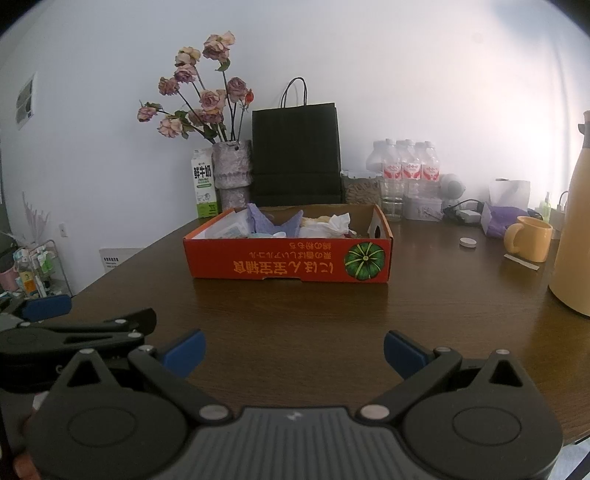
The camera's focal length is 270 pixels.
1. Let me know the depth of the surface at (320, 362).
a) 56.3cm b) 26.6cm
b
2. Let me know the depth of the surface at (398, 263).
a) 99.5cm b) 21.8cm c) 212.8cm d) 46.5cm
d
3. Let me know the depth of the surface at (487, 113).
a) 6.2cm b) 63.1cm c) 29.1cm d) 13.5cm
b
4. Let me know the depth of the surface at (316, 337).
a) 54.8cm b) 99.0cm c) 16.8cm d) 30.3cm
d
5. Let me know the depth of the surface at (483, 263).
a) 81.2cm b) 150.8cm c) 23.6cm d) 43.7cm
d
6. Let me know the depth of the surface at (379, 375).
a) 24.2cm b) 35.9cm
a
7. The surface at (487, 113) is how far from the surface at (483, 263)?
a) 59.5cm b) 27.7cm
a
